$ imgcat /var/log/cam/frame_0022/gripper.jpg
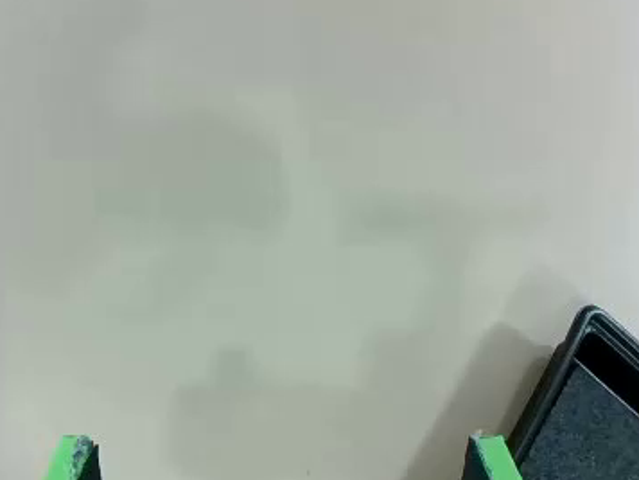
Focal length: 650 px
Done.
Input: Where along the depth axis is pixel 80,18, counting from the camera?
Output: about 25.7 cm
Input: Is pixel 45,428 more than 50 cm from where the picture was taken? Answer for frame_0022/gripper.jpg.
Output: no
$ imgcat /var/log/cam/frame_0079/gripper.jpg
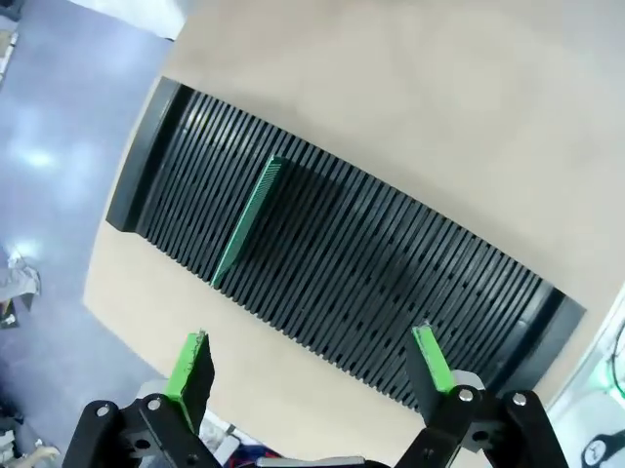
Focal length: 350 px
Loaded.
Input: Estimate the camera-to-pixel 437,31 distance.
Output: about 30.3 cm
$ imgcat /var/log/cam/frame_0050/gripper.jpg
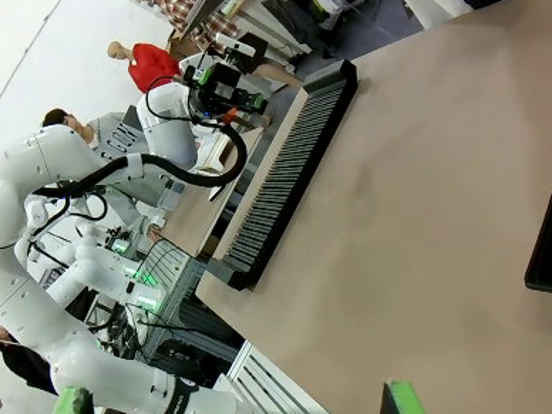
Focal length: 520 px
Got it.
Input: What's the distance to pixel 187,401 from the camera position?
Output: about 97.1 cm
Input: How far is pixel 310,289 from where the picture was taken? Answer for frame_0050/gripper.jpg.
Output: about 73.4 cm
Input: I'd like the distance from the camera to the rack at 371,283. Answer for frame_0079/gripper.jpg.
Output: about 31.9 cm
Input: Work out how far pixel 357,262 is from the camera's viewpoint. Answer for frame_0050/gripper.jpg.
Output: about 66.3 cm
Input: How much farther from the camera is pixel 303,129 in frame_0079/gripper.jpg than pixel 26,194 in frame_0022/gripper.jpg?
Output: 10.6 cm
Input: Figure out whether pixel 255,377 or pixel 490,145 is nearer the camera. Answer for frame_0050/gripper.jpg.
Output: pixel 490,145
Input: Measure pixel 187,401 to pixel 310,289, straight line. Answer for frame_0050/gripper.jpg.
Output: about 42.7 cm
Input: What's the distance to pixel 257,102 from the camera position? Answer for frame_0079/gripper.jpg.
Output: about 35.4 cm
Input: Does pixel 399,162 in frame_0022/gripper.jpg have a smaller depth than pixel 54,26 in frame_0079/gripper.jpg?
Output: yes
